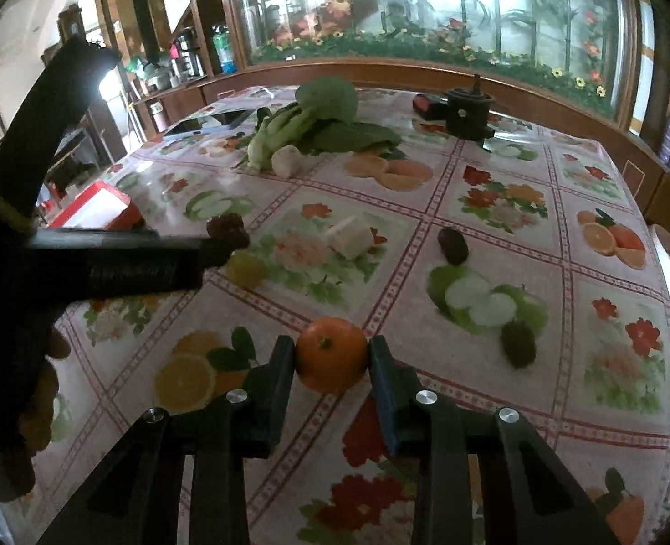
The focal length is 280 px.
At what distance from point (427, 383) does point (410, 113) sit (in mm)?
382

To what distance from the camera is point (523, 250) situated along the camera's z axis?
17.8cm

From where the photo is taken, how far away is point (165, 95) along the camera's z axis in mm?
1194

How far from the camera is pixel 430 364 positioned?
13.7 centimetres

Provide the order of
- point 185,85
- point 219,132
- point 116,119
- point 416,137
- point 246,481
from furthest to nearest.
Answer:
point 116,119
point 185,85
point 219,132
point 416,137
point 246,481

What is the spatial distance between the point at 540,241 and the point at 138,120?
2425 mm

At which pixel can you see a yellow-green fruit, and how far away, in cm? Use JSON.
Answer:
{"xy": [248, 268], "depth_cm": 18.7}

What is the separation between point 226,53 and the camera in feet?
3.427

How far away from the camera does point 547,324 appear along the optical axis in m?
0.137

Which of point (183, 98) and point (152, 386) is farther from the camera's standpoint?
point (183, 98)

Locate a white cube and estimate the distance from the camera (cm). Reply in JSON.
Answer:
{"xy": [350, 240], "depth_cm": 17.5}

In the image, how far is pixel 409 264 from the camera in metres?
0.182

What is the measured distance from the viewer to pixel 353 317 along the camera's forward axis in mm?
160

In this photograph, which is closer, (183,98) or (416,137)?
(416,137)

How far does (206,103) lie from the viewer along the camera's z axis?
1.200m

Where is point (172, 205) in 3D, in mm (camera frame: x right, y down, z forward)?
(-176, -73, 261)

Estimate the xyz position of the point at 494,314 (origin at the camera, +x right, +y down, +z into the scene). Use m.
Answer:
(0.097, 0.025, 0.150)

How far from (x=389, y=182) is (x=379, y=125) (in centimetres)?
15.1

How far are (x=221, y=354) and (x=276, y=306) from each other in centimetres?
4.5
